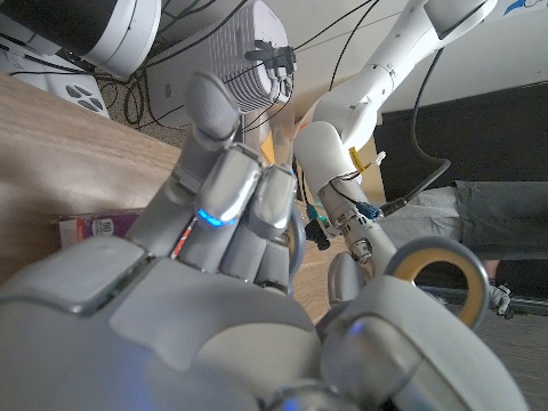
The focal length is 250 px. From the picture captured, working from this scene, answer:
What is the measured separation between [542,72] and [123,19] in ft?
6.24

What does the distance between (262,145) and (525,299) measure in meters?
1.61

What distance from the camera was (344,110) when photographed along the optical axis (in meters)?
0.41

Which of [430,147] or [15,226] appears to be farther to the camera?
[430,147]

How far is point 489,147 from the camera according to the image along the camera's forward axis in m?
1.50

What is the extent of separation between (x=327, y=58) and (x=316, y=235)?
1.32 metres

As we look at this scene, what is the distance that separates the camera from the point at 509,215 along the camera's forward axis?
1.20 metres

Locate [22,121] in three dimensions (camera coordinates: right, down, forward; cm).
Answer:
(-13.6, -4.2, 12.8)

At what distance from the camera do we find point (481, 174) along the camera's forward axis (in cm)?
150.6

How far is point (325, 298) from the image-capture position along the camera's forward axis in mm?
592

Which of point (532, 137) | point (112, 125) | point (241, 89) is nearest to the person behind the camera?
point (112, 125)

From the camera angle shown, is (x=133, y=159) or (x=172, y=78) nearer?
(x=133, y=159)

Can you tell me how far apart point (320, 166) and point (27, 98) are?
0.31 meters

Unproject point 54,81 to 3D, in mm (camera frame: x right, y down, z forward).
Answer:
(-564, -293, 617)

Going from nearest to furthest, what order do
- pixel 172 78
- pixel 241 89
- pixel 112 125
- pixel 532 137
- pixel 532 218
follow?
pixel 112 125
pixel 241 89
pixel 172 78
pixel 532 218
pixel 532 137

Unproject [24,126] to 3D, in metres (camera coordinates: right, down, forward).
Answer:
(-0.136, -0.040, 0.129)

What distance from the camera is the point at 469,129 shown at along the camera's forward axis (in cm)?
154.8

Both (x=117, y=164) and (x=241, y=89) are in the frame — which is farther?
(x=241, y=89)

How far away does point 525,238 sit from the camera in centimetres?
118.3

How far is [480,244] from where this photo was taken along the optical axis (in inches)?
50.03

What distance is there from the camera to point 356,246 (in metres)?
0.30

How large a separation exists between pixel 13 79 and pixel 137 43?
0.31m
